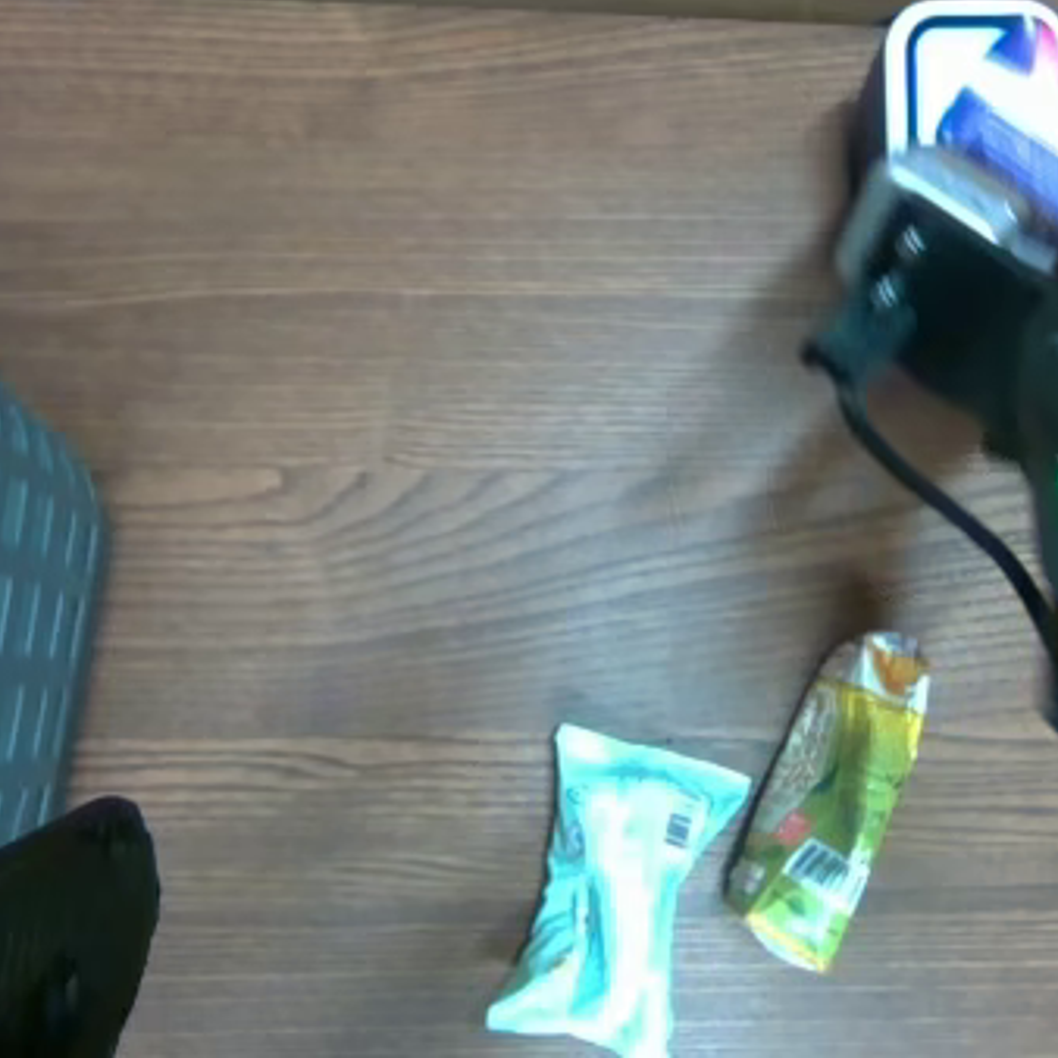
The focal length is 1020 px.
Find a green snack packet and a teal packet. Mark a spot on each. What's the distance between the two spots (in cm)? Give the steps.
Green snack packet: at (802, 865), depth ≈ 40.7 cm
Teal packet: at (649, 802), depth ≈ 43.2 cm
Offset in the image plane ≈ 6.5 cm
Depth offset = 43.2 - 40.7 = 2.5 cm
Straight-line distance = √(offset in the image plane² + depth offset²) = √(6.5² + 2.5²) = 7.0 cm
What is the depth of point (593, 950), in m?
0.415
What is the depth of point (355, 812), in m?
0.448
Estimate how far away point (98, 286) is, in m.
0.488
